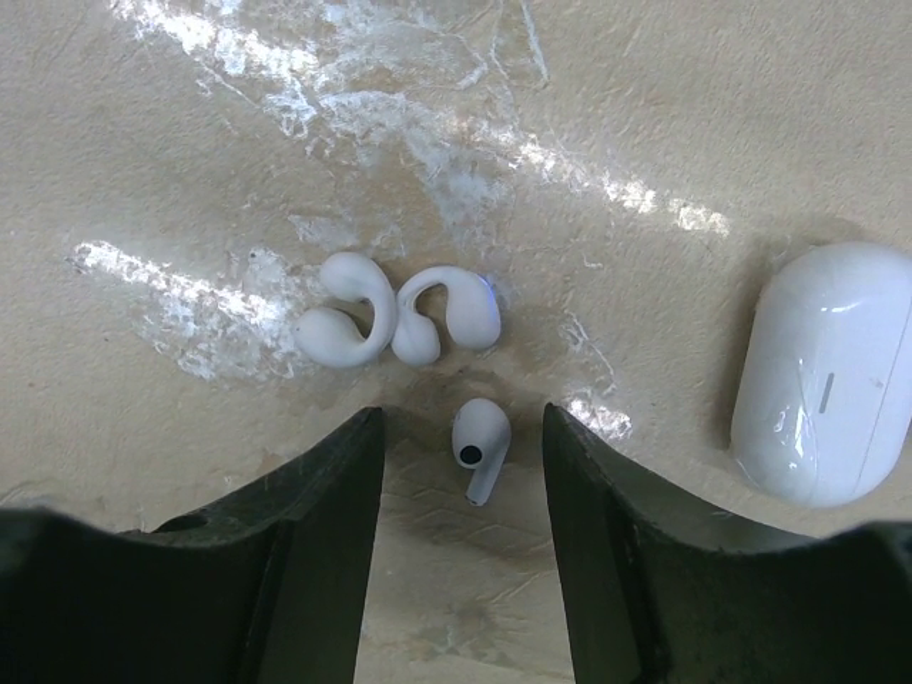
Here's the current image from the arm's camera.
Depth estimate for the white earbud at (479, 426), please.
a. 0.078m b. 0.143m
b.
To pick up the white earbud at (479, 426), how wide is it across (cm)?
1.4cm
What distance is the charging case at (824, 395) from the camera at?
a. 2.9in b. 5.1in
b.
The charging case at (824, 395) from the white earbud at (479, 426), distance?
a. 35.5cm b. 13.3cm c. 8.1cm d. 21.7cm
c.
